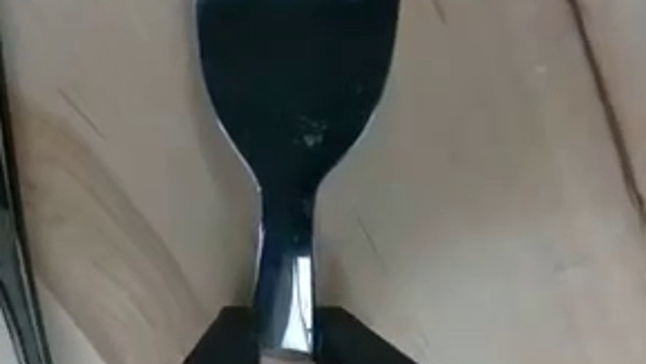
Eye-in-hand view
Depth to the spot at pixel (103, 97), please. Measure in centimeters.

8.1 cm

Depth to the fork at (289, 7), please. Measure in centimeters.

7.6 cm

distance camera the spot at pixel (495, 68)
Measure in centimeters.

7.9 cm

